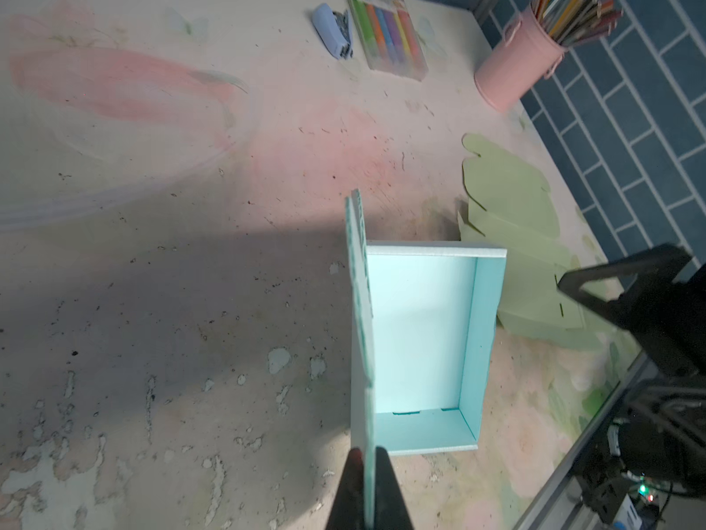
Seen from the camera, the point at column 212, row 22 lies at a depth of 36.5 cm.
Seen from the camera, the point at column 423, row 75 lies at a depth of 49.0 cm.
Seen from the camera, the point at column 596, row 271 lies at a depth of 20.3 cm.
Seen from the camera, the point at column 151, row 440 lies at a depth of 20.6 cm.
